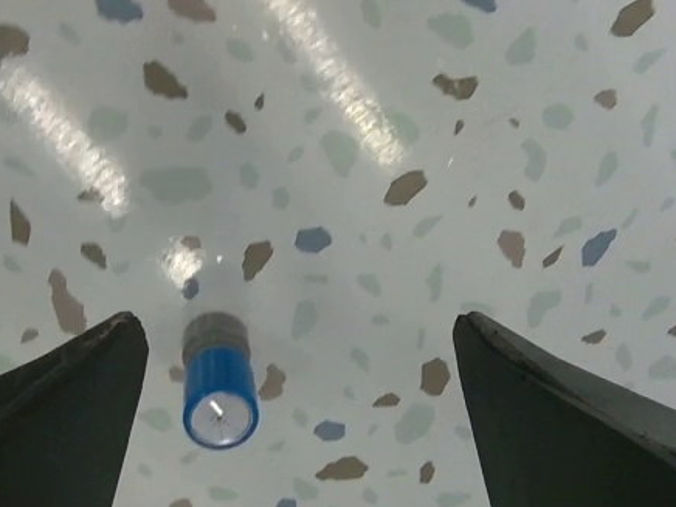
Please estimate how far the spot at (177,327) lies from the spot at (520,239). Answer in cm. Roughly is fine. 16
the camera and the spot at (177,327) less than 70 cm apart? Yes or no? Yes
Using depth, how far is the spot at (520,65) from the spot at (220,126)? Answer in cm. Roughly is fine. 13
